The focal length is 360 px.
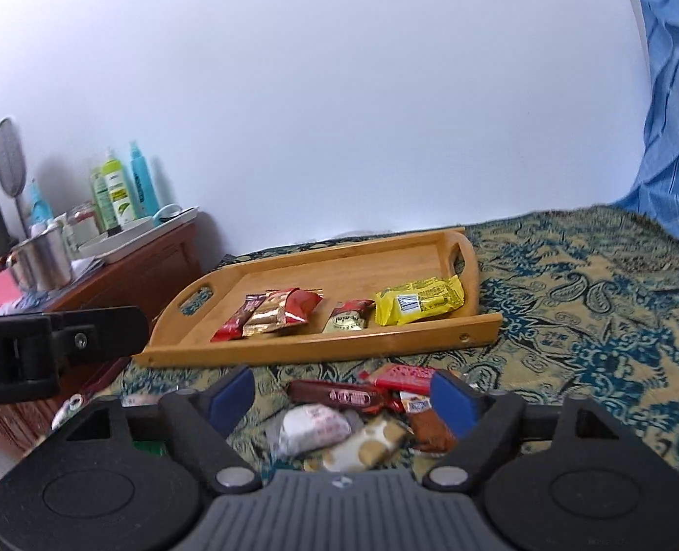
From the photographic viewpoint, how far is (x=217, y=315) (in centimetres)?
44.9

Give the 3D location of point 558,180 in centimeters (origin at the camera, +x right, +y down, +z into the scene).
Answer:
(43.1, -19.1, 61.3)

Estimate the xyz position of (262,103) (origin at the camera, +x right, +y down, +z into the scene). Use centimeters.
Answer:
(-15.6, -35.1, 67.5)

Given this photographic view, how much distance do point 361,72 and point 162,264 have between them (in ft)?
1.71

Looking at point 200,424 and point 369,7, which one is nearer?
point 200,424

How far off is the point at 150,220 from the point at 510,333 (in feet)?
2.05

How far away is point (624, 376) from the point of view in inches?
7.76

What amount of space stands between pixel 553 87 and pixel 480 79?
0.15 meters

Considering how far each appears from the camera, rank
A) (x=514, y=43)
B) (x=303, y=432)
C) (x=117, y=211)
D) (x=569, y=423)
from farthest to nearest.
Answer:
(x=117, y=211), (x=514, y=43), (x=303, y=432), (x=569, y=423)

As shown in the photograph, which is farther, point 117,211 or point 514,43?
point 117,211

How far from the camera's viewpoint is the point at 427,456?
7.82 inches

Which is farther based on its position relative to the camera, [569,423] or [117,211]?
[117,211]

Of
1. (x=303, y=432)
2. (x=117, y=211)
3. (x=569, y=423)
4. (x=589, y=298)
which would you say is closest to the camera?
(x=569, y=423)

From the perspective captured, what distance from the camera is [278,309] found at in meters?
0.33

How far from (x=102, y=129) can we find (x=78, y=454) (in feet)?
3.32

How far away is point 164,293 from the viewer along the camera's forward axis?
2.072ft

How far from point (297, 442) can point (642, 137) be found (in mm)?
831

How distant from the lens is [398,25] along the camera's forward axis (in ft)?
1.84

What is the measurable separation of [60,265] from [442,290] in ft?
1.75

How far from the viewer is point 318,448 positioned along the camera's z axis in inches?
8.73

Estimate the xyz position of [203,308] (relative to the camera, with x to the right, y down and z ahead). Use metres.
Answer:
(-0.182, 0.043, 0.464)

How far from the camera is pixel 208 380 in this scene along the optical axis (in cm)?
32.6

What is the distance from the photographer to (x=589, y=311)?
275mm
